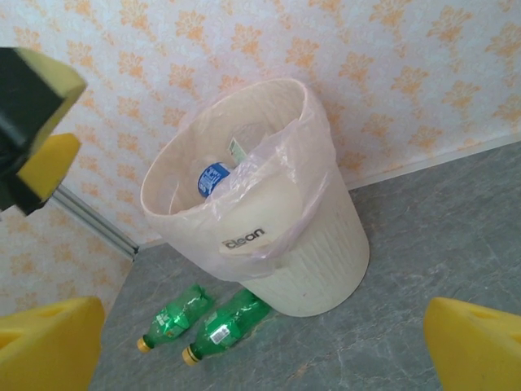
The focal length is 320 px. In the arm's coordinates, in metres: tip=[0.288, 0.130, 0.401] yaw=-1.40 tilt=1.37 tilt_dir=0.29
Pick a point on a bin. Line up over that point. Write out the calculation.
Bin: at (326, 245)
Where the gripper would land: below the picture
Gap right in the picture ≈ -0.049 m
Gap up in the picture ≈ 0.232 m
Picture right, in the arm's axes = (cos(yaw), sin(yaw)) = (cos(-1.40), sin(-1.40)) = (0.170, -0.985)
Picture up, in the arm's axes = (-sin(yaw), cos(yaw)) = (0.985, 0.170)
Move = gap right × picture right + gap up × picture up = -0.049 × (0.170, -0.985) + 0.232 × (0.985, 0.170) = (0.220, 0.088) m
Target = tip + move = (0.288, 0.130) + (0.220, 0.088) = (0.508, 0.218) m
Distance to move = √(0.220² + 0.088²) = 0.237 m
Lined up already (within 0.02 m)? 0.237 ≥ 0.02, so no
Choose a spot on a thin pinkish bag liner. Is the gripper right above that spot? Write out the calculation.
Thin pinkish bag liner: at (313, 174)
Where the gripper would land: below the picture
Gap right in the picture ≈ -0.009 m
Gap up in the picture ≈ 0.208 m
Picture right, in the arm's axes = (cos(yaw), sin(yaw)) = (cos(-1.40), sin(-1.40)) = (0.170, -0.985)
Picture up, in the arm's axes = (-sin(yaw), cos(yaw)) = (0.985, 0.170)
Move = gap right × picture right + gap up × picture up = -0.009 × (0.170, -0.985) + 0.208 × (0.985, 0.170) = (0.203, 0.044) m
Target = tip + move = (0.288, 0.130) + (0.203, 0.044) = (0.491, 0.174) m
Distance to move = √(0.203² + 0.044²) = 0.208 m
Lined up (within 0.02 m)? 0.208 ≥ 0.02, so no
